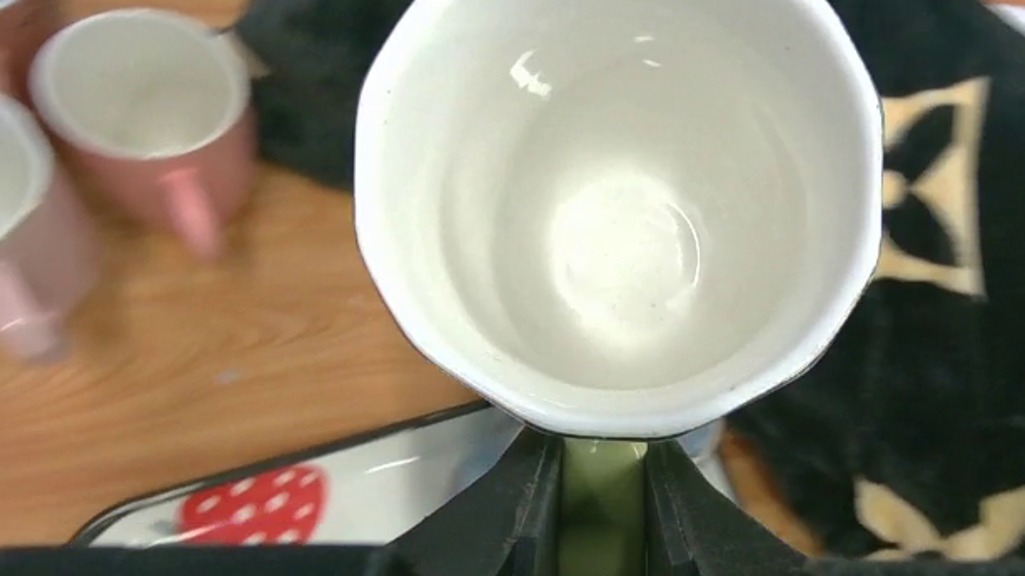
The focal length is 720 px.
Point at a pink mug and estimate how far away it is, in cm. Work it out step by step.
Location: (139, 104)
Opposite edges: (107, 192), (203, 24)
Size in the image = √((203 − 107)² + (192 − 24)²) = 193 px
Physical size ≈ 9.4 cm
Distance = focal length × physical size / size in the image = 720 × 9.4 / 193 = 35.1 cm
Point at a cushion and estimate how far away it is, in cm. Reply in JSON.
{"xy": [1024, 271], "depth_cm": 35.2}
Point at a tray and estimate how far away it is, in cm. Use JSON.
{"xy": [306, 496], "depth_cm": 38.2}
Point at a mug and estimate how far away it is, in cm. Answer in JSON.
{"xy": [618, 187], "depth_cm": 13.8}
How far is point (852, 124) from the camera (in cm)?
10.9
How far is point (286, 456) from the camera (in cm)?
37.7
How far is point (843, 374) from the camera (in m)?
0.368
